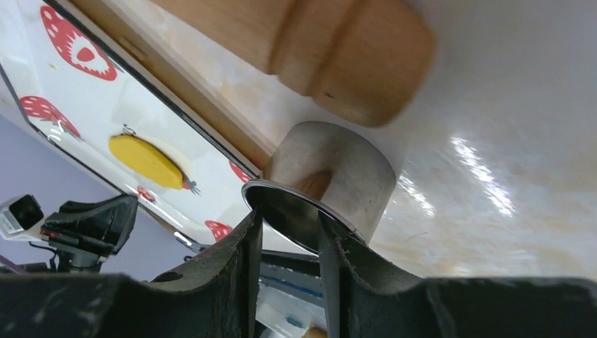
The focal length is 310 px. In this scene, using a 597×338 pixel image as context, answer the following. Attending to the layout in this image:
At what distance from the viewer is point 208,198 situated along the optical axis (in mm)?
320

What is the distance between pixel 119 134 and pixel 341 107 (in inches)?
11.32

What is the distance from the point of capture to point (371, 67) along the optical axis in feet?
0.209

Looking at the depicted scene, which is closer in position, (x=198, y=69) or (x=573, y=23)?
(x=573, y=23)

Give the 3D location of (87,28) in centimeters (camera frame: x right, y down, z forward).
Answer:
(-9.8, -6.5, 14.2)

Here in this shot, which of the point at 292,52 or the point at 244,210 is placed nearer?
the point at 292,52

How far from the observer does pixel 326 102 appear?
0.240ft

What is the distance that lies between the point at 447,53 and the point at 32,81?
1.245ft

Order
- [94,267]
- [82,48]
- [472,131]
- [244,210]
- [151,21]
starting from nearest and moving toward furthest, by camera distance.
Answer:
1. [472,131]
2. [151,21]
3. [82,48]
4. [244,210]
5. [94,267]

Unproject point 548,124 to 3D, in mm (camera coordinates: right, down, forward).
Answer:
(66, -12, 81)

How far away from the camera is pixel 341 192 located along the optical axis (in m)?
0.120

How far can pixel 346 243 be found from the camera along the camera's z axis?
0.326 ft

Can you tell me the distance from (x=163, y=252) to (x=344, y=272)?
0.939m

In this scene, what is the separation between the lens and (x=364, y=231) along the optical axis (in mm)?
125

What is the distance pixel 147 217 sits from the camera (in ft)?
2.894

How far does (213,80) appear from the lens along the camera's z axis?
14.6 centimetres

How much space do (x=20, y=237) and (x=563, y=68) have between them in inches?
22.47

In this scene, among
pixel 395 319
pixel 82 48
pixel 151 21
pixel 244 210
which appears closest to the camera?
pixel 395 319

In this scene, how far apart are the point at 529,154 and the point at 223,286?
93 millimetres

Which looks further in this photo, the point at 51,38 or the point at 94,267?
the point at 94,267

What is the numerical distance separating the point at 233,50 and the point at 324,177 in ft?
0.202

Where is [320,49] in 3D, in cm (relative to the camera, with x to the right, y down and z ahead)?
(0.5, -2.5, 6.4)

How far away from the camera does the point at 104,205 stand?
43.5 cm
